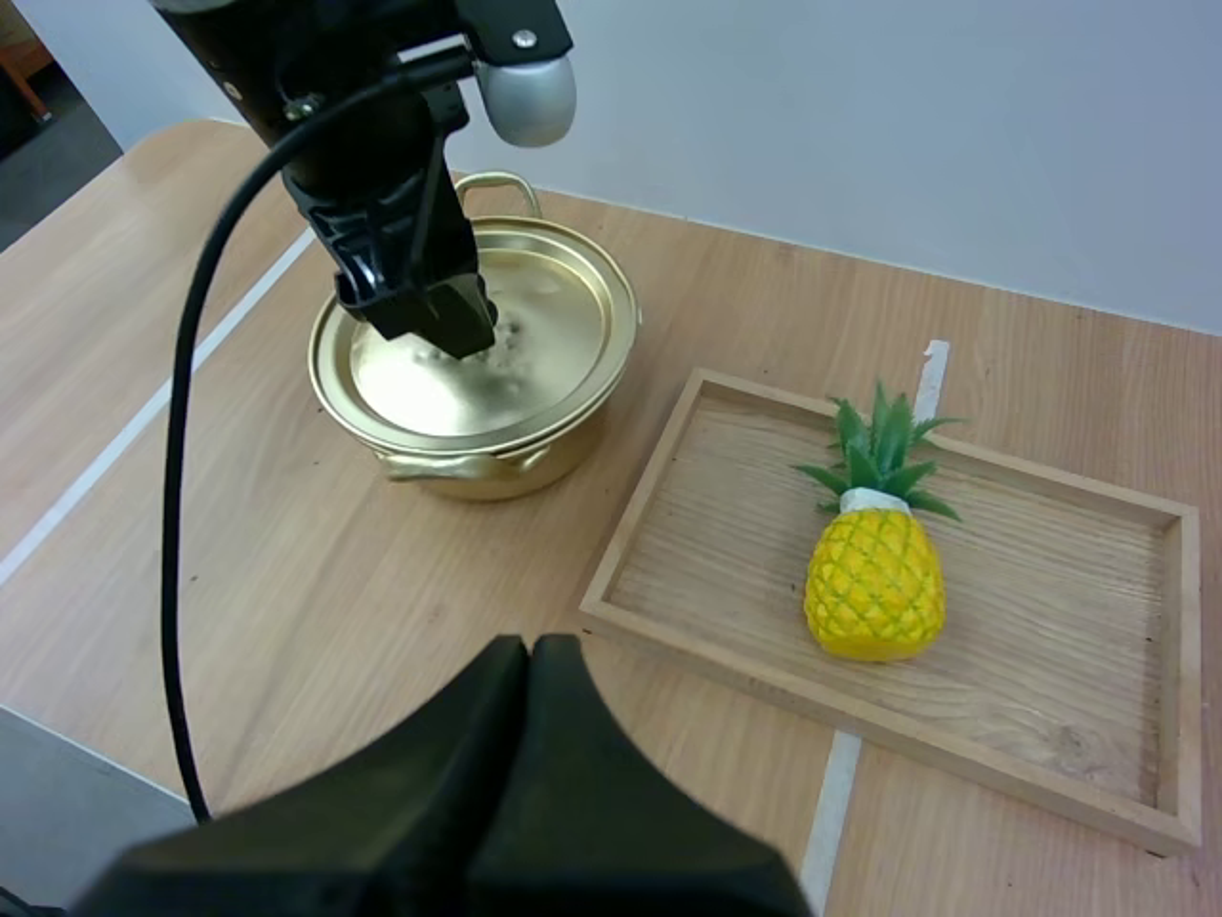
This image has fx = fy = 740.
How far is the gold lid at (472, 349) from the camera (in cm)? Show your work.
Physical span ≈ 16.2 cm
Edge pixels: (342, 422), (618, 269)
Span in the image = sqrt((618 - 342)^2 + (422 - 269)^2) = 316 px
Depth = focal length * physical span / span in the image = 740 * 16.2 / 316 = 37.9 cm
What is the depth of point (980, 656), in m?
0.336
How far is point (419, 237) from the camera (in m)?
0.247
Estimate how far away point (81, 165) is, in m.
1.554
